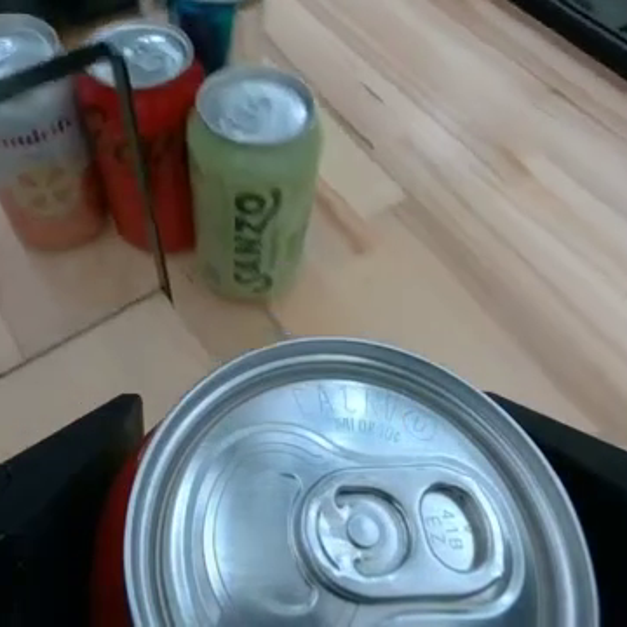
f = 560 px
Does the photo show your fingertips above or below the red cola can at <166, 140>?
below

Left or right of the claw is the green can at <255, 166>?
left

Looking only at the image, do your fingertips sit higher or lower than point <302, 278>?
lower

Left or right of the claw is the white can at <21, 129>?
left

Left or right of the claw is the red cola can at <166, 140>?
left

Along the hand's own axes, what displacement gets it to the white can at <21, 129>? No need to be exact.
5 in left, 2 in up, 8 in forward

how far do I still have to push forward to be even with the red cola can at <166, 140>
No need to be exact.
8 in

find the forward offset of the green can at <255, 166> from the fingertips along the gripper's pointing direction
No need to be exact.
6 in

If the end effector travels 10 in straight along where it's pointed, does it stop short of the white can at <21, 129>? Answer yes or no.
no

